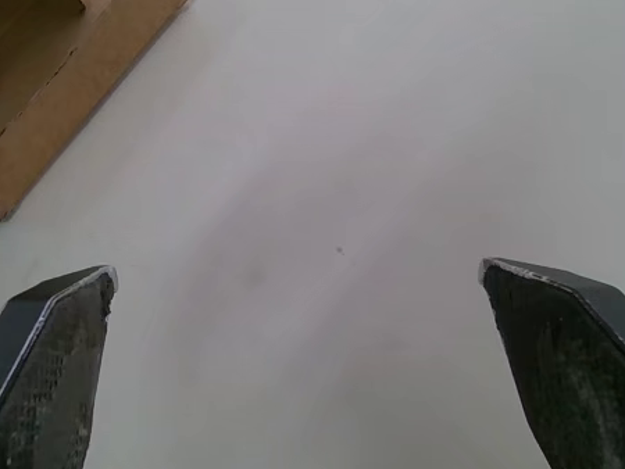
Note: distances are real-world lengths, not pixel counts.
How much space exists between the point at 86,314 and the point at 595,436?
0.242 feet

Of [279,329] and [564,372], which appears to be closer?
[564,372]

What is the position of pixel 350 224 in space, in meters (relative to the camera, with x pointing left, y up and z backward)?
(-0.009, 0.003, -0.140)

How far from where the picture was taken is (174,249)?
0.14 metres

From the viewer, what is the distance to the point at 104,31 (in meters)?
0.16

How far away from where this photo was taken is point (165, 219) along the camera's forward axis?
0.15 meters

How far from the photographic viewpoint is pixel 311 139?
6.07 inches

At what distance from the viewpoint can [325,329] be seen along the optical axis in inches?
5.03

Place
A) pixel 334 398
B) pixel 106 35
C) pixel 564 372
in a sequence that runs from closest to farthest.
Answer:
pixel 564 372 → pixel 334 398 → pixel 106 35

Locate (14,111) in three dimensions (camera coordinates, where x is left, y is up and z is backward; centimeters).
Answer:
(9.9, 4.1, -17.2)

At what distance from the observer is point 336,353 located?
124mm

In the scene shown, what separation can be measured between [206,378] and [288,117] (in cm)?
7.8

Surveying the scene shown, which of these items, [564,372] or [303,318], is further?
[303,318]

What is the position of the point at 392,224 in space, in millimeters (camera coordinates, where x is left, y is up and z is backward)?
(-20, 3, -137)

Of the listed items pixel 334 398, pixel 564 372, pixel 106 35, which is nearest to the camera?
pixel 564 372

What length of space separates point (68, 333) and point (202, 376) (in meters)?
0.06

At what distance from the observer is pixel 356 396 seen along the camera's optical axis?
0.12m

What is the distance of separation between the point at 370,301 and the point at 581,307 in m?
0.06

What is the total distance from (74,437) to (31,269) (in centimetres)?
9.0

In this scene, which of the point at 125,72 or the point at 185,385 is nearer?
the point at 185,385

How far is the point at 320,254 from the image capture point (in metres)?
0.14

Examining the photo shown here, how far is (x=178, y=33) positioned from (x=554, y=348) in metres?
0.16

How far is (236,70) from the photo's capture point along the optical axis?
0.564ft
